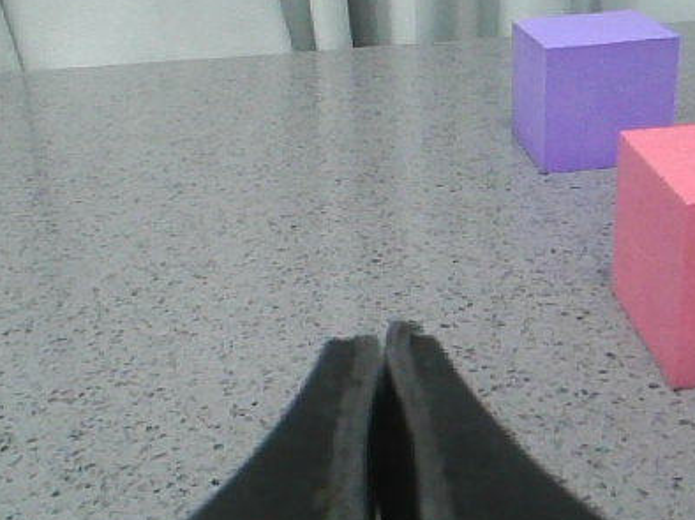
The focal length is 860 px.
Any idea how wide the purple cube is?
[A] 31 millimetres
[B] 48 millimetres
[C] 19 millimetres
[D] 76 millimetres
[D] 76 millimetres
